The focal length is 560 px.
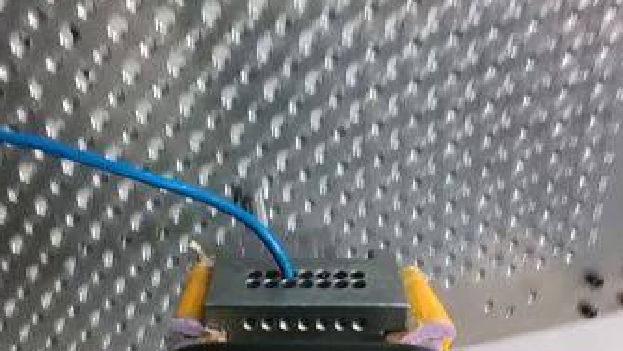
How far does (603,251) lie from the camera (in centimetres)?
36.6

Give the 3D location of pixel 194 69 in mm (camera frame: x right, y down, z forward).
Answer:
(-53, -48, 254)

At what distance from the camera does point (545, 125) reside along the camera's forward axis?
1.006ft

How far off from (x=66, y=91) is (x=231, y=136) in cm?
7.6

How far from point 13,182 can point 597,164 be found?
0.313 metres

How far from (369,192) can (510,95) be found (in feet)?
0.288

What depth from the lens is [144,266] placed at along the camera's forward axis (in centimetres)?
30.3

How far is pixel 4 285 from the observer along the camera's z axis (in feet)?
0.957

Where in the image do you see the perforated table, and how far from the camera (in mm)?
(462, 101), 289 mm

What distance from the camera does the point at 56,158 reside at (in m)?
0.263

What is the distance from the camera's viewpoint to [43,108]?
250 mm

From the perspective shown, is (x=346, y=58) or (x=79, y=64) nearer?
(x=79, y=64)

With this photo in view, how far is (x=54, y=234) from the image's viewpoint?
28.6 centimetres

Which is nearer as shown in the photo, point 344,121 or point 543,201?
point 344,121

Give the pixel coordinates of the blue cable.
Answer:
(90,158)

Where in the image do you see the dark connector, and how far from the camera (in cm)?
(304, 305), 12.6 cm

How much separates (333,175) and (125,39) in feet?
0.398

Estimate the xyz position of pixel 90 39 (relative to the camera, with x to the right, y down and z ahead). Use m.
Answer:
(-0.094, -0.058, 0.239)

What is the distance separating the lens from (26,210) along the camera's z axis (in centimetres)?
27.3

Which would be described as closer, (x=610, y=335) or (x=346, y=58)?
(x=346, y=58)
